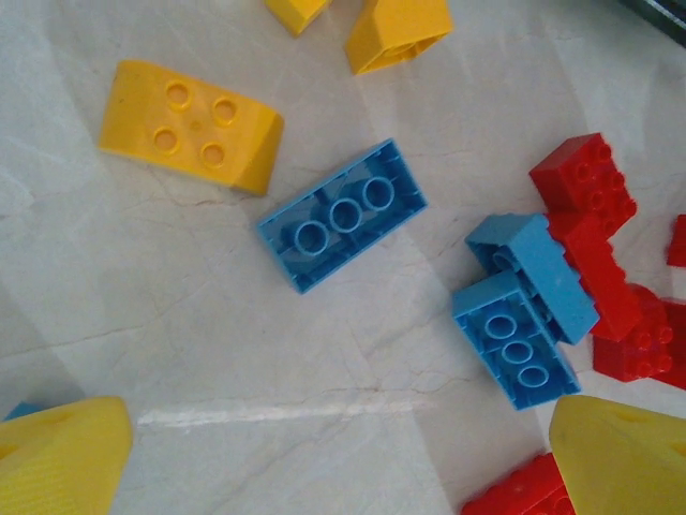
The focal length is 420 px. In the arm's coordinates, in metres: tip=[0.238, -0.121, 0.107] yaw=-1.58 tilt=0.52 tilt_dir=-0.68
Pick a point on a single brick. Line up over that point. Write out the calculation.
Single brick: pixel (343, 215)
Spot straight below the gripper: (266, 331)
Error right in the image ~ 0.029 m
Error up in the image ~ 0.049 m
Image right, in the arm's axes = (cos(yaw), sin(yaw)) = (cos(-1.58), sin(-1.58)) = (-0.009, -1.000)
Image up, in the arm's axes = (-sin(yaw), cos(yaw)) = (1.000, -0.009)
Move = error right * image right + error up * image up = 0.029 * (-0.009, -1.000) + 0.049 * (1.000, -0.009) = (0.049, -0.029) m
Goal = tip + move = (0.238, -0.121) + (0.049, -0.029) = (0.287, -0.150) m
Length of the move = sqrt(0.049**2 + (-0.029)**2) = 0.057 m
Already lined up (within 0.02 m)? 0.057 >= 0.02, so no
